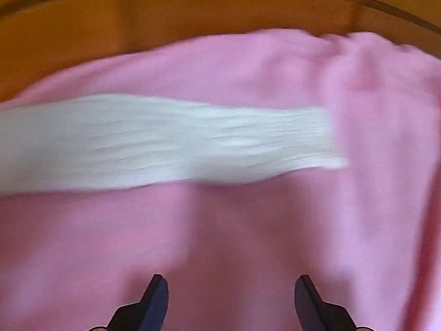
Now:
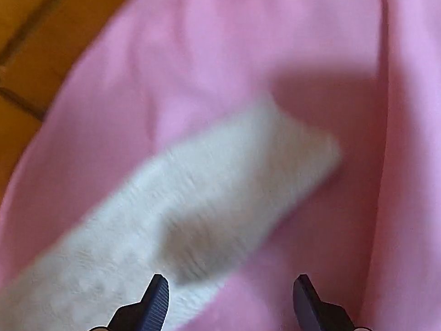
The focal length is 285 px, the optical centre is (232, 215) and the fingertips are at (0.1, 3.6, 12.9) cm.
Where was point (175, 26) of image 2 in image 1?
[309, 74]
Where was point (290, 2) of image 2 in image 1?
[388, 120]
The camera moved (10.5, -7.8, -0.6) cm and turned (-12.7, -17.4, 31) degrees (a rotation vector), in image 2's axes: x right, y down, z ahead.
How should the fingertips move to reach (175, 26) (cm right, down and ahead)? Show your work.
Match in image 1: (309, 74)
Lens distortion: too large to triangulate
Estimated depth ≈ 24.3 cm
Right of the camera ≈ -5.9 cm
Down from the camera ≈ -19.5 cm
From the fingertips = (right, down, depth) - fingertips = (-5.9, -19.5, 24.3) - (0.1, 3.6, 12.9) = (-6.0, -23.1, 11.4) cm
Between the fingers? no
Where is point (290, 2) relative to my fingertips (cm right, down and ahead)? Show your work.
Match in image 1: (388, 120)
Lens distortion: too large to triangulate
Estimated depth ≈ 19.5 cm
Right of the camera ≈ 5.0 cm
Down from the camera ≈ -18.6 cm
From the fingertips = (right, down, depth) - fingertips = (5.0, -18.6, 19.5) - (0.1, 3.6, 12.9) = (4.9, -22.2, 6.6) cm
Between the fingers? no
